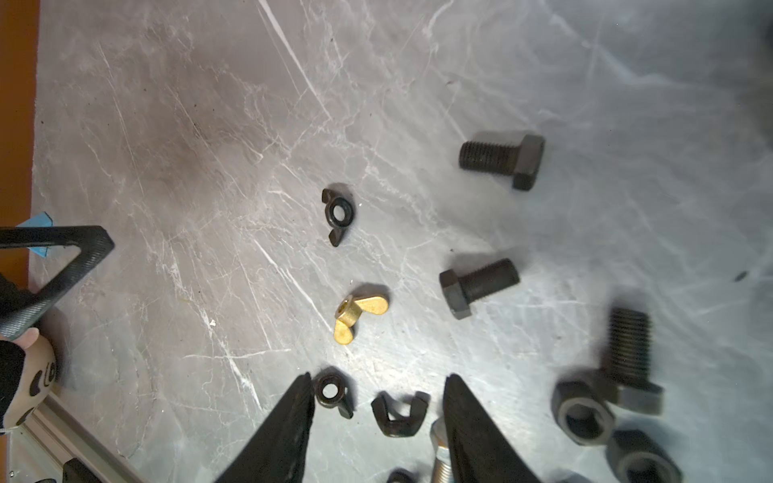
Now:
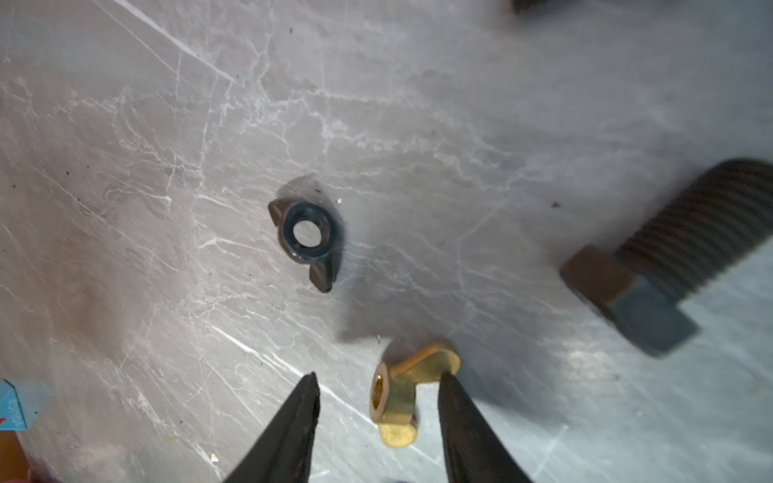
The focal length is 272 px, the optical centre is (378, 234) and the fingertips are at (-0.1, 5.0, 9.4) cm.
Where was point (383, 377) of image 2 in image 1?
[348, 301]
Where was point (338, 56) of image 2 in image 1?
[387, 139]
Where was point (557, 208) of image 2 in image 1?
[451, 252]
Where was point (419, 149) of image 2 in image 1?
[406, 200]
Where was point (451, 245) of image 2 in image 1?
[404, 249]
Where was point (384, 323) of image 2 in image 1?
[357, 275]
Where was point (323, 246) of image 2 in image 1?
[344, 223]
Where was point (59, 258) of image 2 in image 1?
[156, 151]
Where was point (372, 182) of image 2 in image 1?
[379, 203]
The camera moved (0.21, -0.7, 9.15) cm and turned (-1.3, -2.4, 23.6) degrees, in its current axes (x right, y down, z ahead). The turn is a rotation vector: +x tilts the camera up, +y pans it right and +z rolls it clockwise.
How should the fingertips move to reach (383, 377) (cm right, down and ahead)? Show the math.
In image 1: (348, 301)
Lens distortion: small
With the camera's turn undone = (348, 301) rotated by (1.3, 2.4, -23.6) degrees = (387, 299)
Parallax in y = 299 - 377 = -78 px
Pixels from centre = 299 - 234 = 65 px
Depth = (focal length × move down - pixels from centre × move ahead) / parallax = (272 × (-0.7) - 65 × 9.15) / (-78) = (-190.4 - 594.75) / (-78) = -785.15 / (-78) = 10.1 cm
Right of the camera ≈ 0.2 cm
Down from the camera ≈ 5.0 cm
Offset = (right, down, depth) - fingertips = (0.2, 5.0, 10.1) - (-0.1, 5.0, 9.4) = (0.3, 0.0, 0.7) cm
Is that point where the fingertips would close? maybe
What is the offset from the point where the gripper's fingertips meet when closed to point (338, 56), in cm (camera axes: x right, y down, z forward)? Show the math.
In image 1: (387, 139)
Lens distortion: small
With the camera's turn undone = (387, 139) rotated by (1.3, 2.4, -23.6) degrees = (358, 134)
Parallax in y = 134 - 56 = 78 px
Pixels from centre = 134 - 234 = -100 px
Depth = (focal length × move down - pixels from centre × move ahead) / parallax = (272 × (-0.7) - (-100) × 9.15) / 78 = (-190.4 - (-915)) / 78 = 724.6 / 78 = 9.3 cm
Right of the camera ≈ -1.4 cm
Down from the camera ≈ -5.7 cm
Offset = (right, down, depth) - fingertips = (-1.4, -5.7, 9.3) - (-0.1, 5.0, 9.4) = (-1.3, -10.7, -0.1) cm
Is that point where the fingertips would close? no
